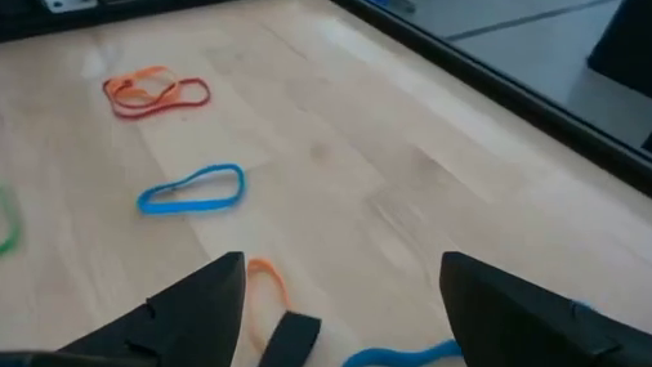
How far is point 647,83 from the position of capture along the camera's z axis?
6.886ft

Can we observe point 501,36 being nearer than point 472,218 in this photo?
No

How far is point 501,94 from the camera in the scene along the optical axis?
0.395m

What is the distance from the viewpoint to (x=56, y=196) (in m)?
0.269

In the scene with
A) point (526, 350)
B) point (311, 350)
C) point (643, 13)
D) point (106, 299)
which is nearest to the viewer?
point (526, 350)

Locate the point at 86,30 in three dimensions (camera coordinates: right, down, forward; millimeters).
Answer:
(-263, -168, 445)

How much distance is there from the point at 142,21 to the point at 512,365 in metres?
0.512

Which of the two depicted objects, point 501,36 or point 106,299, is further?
point 501,36

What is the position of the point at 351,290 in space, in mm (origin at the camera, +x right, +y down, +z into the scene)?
(14, 60, 235)

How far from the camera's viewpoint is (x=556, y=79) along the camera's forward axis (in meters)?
2.163

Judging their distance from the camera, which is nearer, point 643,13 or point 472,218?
point 472,218

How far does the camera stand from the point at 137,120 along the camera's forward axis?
336 mm

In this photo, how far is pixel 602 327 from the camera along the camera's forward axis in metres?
0.067

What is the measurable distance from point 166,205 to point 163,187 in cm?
1.8

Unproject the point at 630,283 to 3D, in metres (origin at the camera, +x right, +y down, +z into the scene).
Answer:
(0.180, 0.060, 0.254)

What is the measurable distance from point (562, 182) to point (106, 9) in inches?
19.08

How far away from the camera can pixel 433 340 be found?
217mm

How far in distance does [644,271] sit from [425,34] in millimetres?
304

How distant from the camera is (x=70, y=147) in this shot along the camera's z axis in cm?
30.6

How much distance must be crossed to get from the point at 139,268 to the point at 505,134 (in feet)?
0.983

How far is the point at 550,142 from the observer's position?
355 mm

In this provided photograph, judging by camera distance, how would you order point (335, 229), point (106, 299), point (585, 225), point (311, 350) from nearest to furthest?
point (311, 350) → point (106, 299) → point (335, 229) → point (585, 225)
